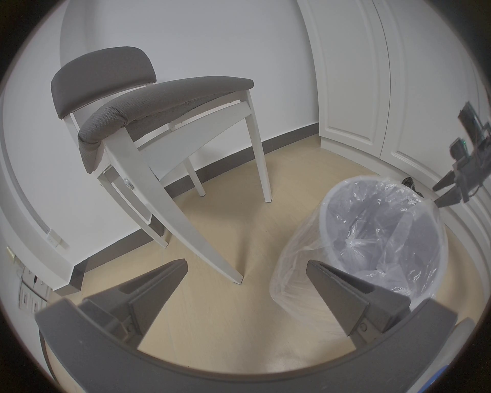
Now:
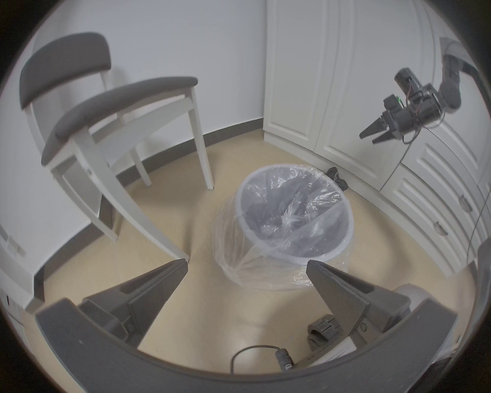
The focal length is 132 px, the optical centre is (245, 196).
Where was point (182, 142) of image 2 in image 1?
[238, 151]
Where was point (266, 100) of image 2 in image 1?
[321, 103]
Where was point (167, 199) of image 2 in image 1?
[221, 210]
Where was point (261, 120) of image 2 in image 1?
[316, 125]
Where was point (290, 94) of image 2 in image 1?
[347, 94]
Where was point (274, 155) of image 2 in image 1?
[335, 164]
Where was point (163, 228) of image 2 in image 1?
[215, 241]
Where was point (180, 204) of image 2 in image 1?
[235, 217]
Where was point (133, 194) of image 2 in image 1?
[185, 204]
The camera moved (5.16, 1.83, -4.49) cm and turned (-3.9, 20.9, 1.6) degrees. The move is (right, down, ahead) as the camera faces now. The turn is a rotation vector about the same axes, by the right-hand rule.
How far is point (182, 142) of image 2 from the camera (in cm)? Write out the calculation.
Same point in image 1: (238, 151)
Lens distortion: too large to triangulate
Depth by eye ≈ 75.5 cm
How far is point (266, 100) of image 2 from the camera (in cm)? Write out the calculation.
Same point in image 1: (321, 103)
Lens distortion: too large to triangulate
Depth by eye ≈ 71.1 cm
